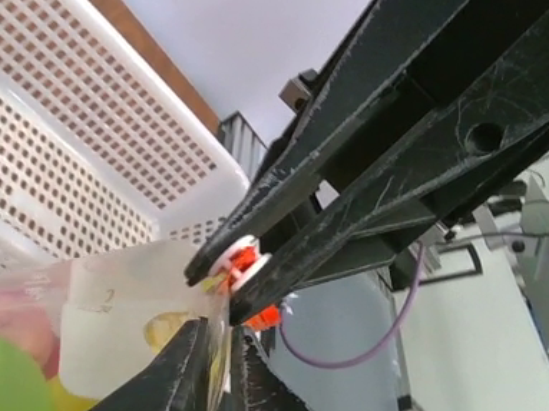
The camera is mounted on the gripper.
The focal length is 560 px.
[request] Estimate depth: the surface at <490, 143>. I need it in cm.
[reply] 15.1
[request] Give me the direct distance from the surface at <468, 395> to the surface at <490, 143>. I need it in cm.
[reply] 268.0
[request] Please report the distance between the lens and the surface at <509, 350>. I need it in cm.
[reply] 258.0
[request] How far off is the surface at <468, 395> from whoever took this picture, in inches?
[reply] 100.0
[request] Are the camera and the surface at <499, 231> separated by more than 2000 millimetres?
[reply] No.
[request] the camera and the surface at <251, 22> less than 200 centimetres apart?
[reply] Yes.
